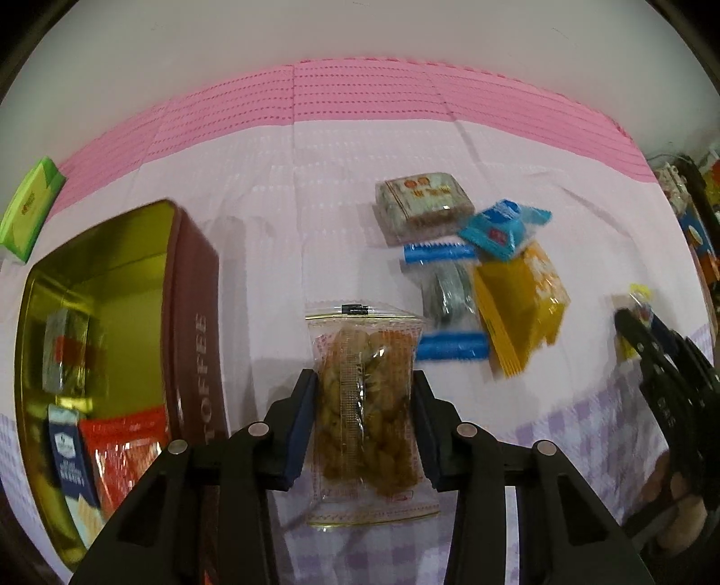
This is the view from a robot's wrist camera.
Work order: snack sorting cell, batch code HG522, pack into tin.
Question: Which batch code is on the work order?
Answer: Batch code HG522.

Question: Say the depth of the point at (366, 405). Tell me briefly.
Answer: Its depth is about 105 mm.

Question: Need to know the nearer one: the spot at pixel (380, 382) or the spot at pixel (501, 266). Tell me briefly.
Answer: the spot at pixel (380, 382)

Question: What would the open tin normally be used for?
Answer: It's normally used for storing sweets such as toffees.

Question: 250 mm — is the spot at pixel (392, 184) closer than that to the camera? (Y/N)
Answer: Y

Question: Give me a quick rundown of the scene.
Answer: A black two-finger gripper is around a clear packet of brown pieces on a table covered with a pink, white and checked cloth. Several small wrapped items lie beyond it, and an open tin with more packets inside is on the left. A second black gripper and part of a hand show at the right edge.

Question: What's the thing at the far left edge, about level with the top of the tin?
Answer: It's a small bright green packet or box.

